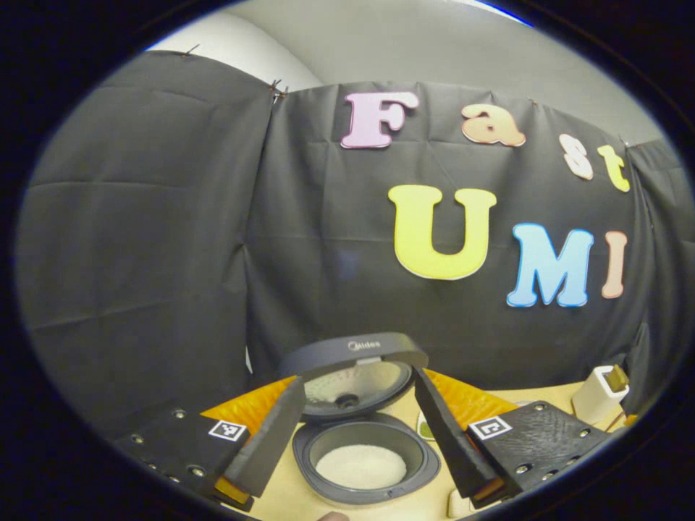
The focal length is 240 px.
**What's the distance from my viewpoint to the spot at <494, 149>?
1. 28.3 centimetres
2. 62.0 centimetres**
2

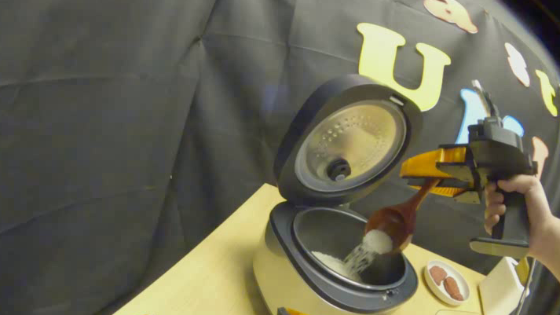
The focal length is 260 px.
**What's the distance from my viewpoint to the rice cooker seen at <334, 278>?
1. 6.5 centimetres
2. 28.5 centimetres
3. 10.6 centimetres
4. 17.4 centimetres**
2

